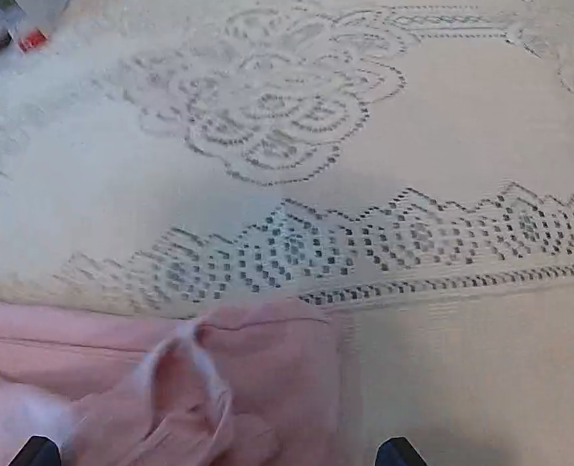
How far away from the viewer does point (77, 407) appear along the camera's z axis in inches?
4.72

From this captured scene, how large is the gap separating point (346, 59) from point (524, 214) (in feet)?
0.37

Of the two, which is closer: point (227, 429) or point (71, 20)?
point (227, 429)

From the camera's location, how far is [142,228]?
0.17m

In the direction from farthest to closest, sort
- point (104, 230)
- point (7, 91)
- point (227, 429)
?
point (7, 91)
point (104, 230)
point (227, 429)

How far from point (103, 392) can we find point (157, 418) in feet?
0.09

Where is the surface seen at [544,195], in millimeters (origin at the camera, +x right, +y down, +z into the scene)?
(106, -21, 142)

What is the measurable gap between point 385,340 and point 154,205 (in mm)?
112

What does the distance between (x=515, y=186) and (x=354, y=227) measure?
2.81 inches

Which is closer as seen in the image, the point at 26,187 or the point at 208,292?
the point at 208,292

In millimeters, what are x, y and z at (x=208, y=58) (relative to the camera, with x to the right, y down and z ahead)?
(-40, -102, 215)

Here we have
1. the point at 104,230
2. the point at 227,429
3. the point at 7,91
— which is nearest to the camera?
the point at 227,429

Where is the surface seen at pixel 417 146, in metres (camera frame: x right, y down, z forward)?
(0.055, -0.038, 0.162)

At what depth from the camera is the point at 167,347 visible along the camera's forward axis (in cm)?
13.1

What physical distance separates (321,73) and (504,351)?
0.480 ft

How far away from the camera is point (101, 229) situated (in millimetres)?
176

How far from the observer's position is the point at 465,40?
19.0 centimetres

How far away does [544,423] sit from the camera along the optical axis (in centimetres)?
10.5

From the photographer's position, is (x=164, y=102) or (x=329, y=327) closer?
(x=329, y=327)

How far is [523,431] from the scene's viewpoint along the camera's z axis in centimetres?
10.5

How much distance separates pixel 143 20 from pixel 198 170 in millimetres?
166

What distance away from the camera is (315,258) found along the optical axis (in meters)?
0.15

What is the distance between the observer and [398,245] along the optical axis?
0.14 m
